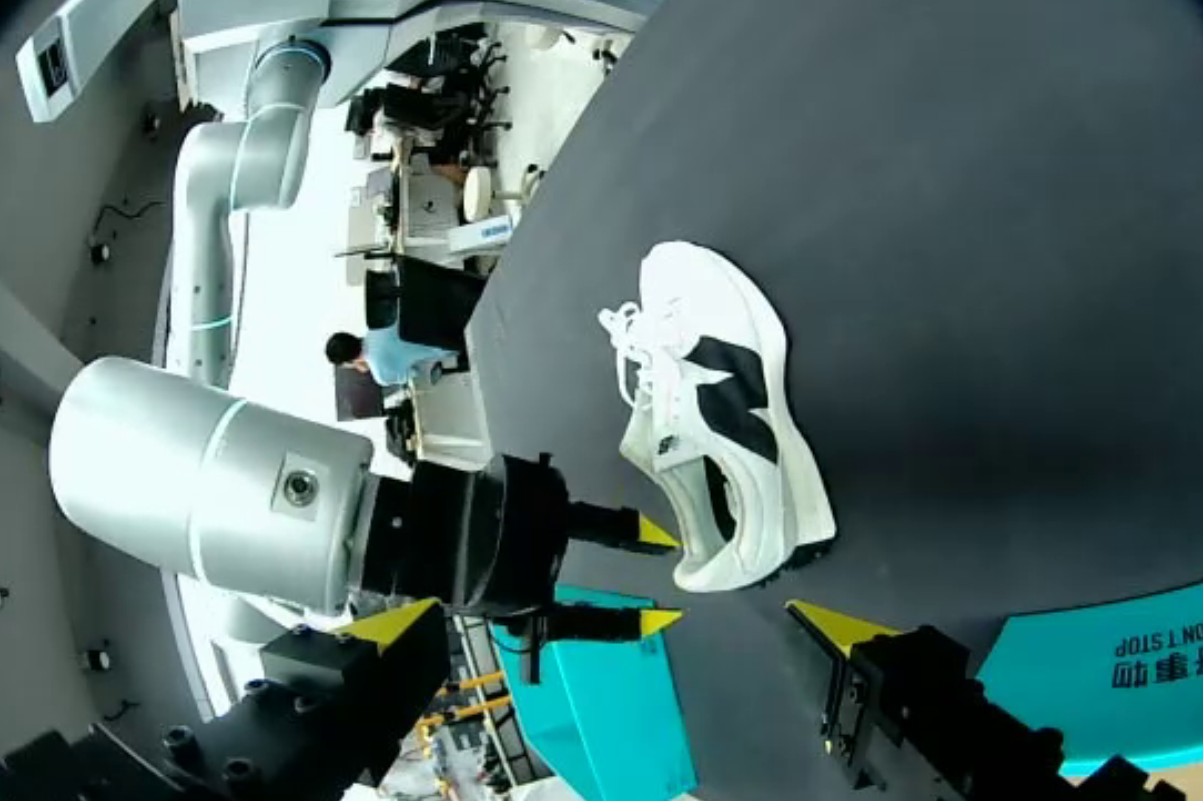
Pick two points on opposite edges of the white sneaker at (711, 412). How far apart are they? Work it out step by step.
Real size ~ 12.7 cm
Edge pixels: (623, 436), (784, 393)
Apparent size = sqrt((784 - 623)**2 + (436 - 393)**2) = 167 px
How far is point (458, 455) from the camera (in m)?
3.132
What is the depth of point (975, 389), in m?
0.218
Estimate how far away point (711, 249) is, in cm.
39.5
